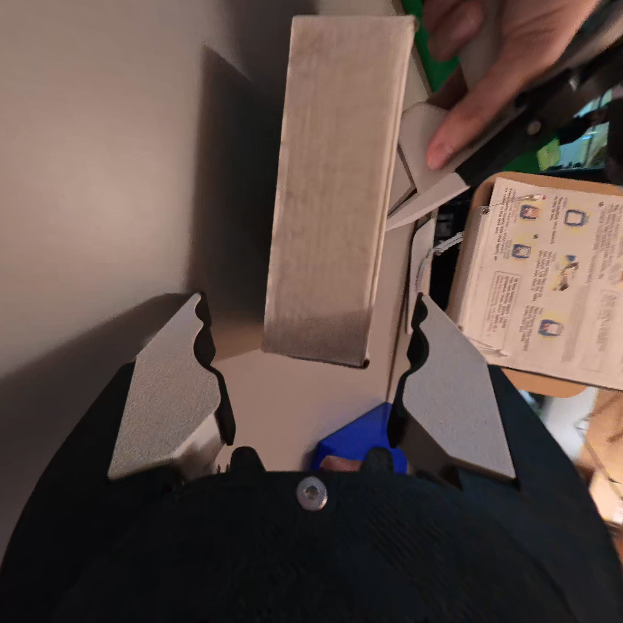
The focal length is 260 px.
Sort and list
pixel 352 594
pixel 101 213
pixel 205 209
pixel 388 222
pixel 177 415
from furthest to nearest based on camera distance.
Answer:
pixel 388 222, pixel 205 209, pixel 101 213, pixel 177 415, pixel 352 594

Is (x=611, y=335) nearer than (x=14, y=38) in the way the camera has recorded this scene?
No

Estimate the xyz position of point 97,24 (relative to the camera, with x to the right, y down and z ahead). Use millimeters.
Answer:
(-79, -106, 97)

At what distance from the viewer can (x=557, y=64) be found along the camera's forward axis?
0.13 metres

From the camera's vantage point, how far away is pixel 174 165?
0.415 feet

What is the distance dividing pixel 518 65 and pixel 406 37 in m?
0.07

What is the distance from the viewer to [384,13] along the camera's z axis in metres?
0.26

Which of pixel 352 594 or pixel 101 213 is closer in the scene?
pixel 352 594

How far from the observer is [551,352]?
16.48 inches

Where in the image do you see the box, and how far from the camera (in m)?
(334,189), 0.117 m

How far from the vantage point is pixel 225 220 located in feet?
0.51

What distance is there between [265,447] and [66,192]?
0.21 metres

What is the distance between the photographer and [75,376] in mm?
109

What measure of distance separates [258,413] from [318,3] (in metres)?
0.31

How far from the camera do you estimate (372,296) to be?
12.0 cm

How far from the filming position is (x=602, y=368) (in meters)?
0.41

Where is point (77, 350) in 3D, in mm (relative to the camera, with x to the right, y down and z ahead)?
(-97, 16, 108)

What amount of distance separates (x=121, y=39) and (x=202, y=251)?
86mm
